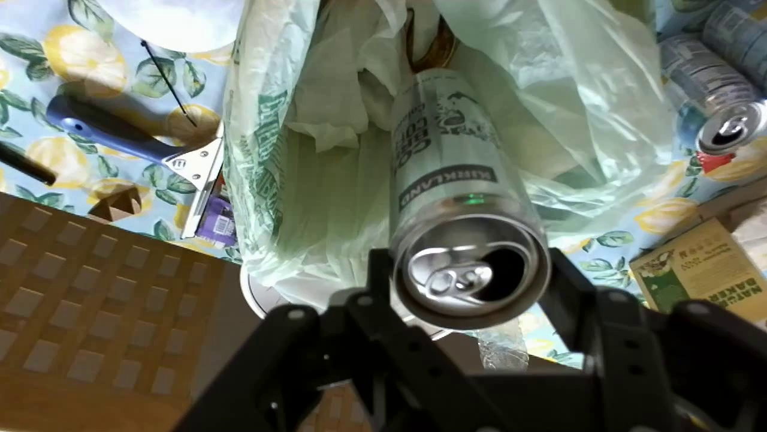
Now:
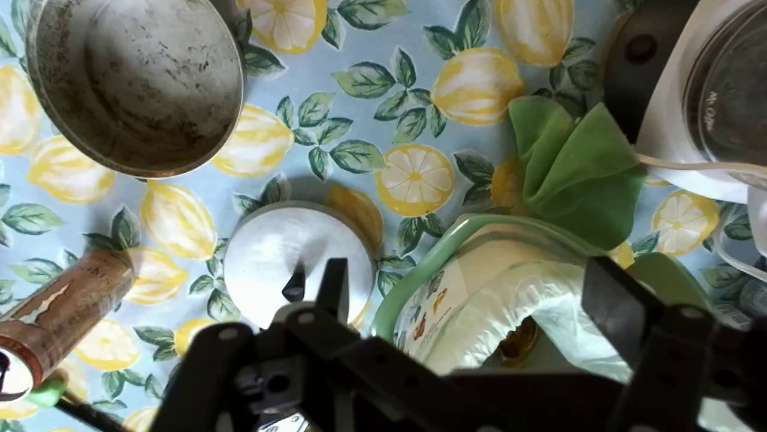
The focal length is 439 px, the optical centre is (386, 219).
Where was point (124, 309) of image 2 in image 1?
out of view
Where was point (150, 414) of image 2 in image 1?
[50, 146]
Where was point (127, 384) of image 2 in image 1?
[11, 108]
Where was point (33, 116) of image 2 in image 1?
out of view
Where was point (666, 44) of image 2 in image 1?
out of view
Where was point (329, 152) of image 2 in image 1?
out of view
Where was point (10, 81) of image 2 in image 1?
out of view
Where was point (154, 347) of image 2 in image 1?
[24, 62]
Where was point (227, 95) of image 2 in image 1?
out of view
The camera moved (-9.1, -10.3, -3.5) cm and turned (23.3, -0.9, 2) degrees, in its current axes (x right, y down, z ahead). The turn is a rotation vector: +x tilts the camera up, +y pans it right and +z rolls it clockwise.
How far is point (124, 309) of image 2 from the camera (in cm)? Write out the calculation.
In image 1: out of view, so can't triangulate
Depth by eye ≈ 48.4 cm
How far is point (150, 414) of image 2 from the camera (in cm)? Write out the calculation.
In image 1: (50, 146)
Lens distortion: small
Corrected for the turn = (50, 146) rotated by (-23.3, 0.9, -2) degrees = (55, 339)
Disparity in x = 55 - 150 = -95 px
Pixels from centre = 55 - 386 = -331 px
Depth = (focal length * move right - pixels from centre * move ahead) / disparity = (439 * (-9.1) - (-331) * (-3.5)) / (-95) = (-3994.9 - 1158.5) / (-95) = -5153.4 / (-95) = 54.2 cm
